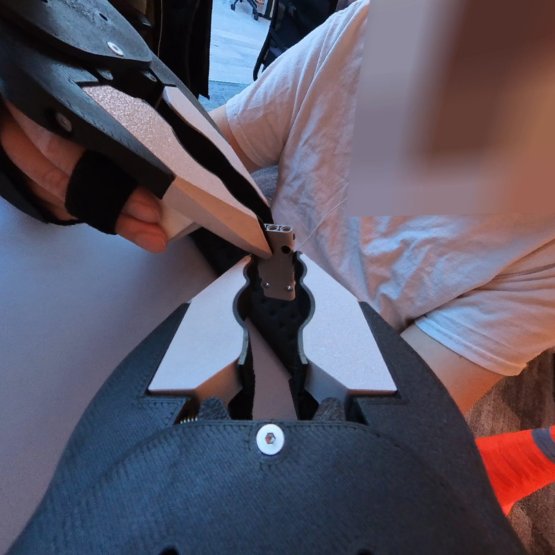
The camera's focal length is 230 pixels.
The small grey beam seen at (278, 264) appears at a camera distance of 5.6 inches.
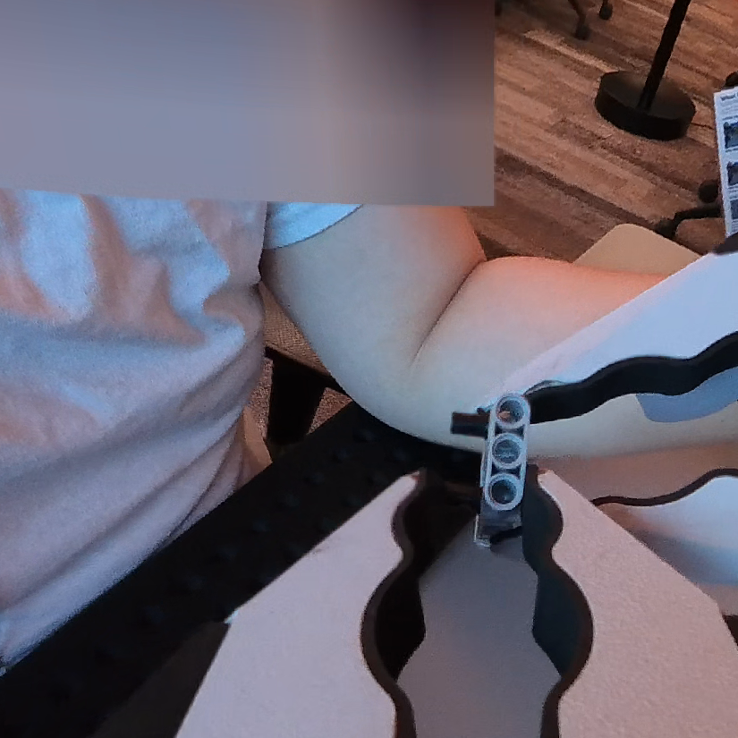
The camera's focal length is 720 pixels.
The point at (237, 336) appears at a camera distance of 13.9 inches.
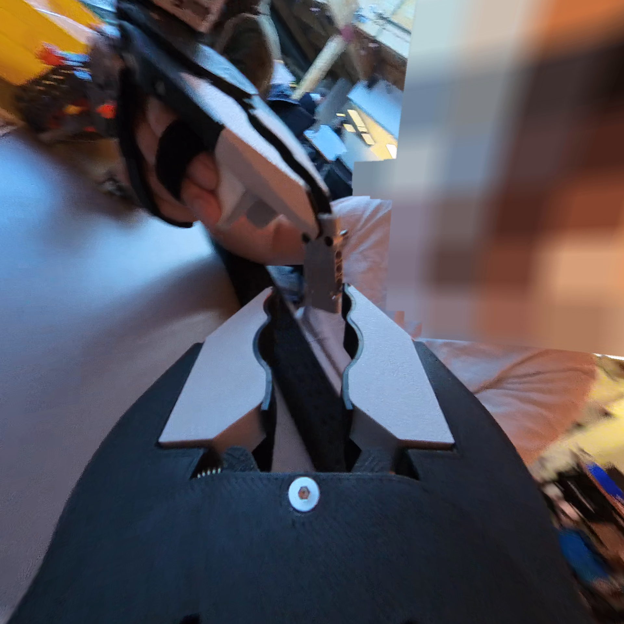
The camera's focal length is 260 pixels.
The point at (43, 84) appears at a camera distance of 12.1 inches.
